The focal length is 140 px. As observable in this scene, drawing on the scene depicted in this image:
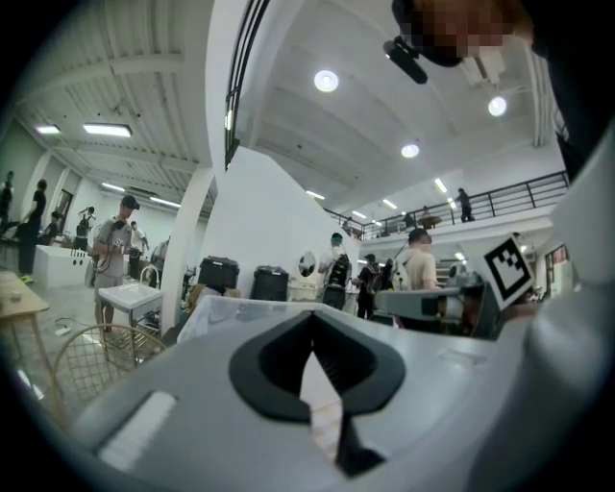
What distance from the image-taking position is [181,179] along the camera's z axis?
2.553m

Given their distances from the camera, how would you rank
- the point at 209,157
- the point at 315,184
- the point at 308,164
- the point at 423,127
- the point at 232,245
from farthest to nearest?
the point at 315,184 → the point at 308,164 → the point at 423,127 → the point at 232,245 → the point at 209,157

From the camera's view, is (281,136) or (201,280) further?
(281,136)

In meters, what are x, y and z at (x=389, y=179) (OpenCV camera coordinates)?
(3.810, -2.892, 5.991)

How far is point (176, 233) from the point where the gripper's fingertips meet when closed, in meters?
2.186

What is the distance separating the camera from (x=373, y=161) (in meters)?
5.373

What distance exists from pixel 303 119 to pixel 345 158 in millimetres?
2343

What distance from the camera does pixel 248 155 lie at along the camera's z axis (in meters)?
2.968

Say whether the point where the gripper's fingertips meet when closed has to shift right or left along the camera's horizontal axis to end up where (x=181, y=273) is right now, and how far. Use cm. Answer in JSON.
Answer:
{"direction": "left", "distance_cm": 165.9}

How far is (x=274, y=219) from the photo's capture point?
10.193 feet

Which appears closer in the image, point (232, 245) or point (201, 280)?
point (201, 280)

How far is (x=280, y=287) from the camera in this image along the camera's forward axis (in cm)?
221.5

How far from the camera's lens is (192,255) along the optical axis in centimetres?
397.2

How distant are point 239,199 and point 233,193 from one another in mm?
174

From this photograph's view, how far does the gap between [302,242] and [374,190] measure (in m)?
5.786

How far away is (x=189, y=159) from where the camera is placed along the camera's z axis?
6.225ft

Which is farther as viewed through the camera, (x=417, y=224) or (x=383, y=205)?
(x=383, y=205)

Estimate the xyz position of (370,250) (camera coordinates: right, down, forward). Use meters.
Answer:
(2.855, 0.449, 6.365)

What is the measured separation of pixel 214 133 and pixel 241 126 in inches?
176.96

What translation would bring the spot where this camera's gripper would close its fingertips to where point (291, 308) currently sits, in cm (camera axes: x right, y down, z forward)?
(-9.4, 29.5, 58.2)

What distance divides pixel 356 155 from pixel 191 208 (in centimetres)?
595.4

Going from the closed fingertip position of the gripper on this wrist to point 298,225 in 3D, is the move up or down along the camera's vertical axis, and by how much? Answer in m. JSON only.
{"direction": "up", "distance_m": 0.417}

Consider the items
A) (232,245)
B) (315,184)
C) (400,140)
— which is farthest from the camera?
(315,184)

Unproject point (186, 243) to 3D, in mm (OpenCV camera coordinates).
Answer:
(-1600, 40, 1577)

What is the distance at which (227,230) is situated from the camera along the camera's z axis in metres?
2.583

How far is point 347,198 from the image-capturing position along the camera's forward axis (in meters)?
8.307

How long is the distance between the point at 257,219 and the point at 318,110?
13.508 ft
